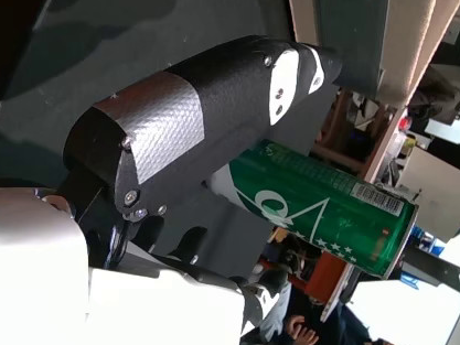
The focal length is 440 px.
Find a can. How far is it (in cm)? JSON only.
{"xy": [357, 223], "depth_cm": 25.1}
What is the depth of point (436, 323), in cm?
451.4
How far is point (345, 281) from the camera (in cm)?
154.8
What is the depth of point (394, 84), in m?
0.323
